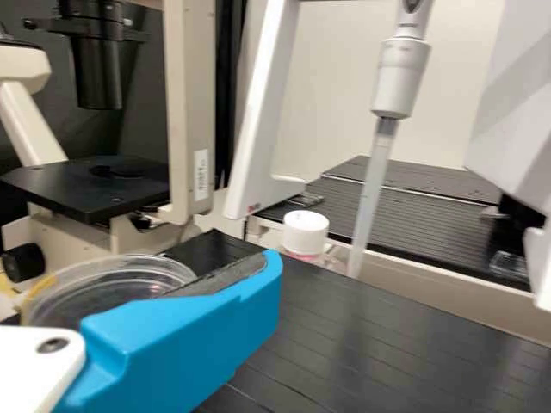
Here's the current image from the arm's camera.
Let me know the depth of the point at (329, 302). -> Maybe 267 mm.
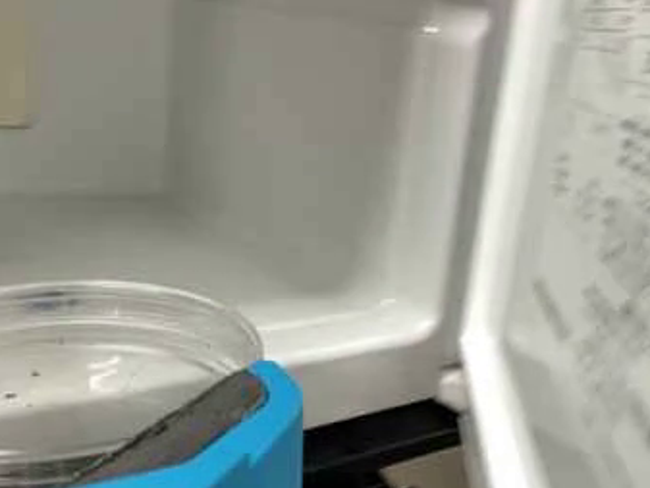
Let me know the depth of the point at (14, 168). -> Maybe 504 mm.
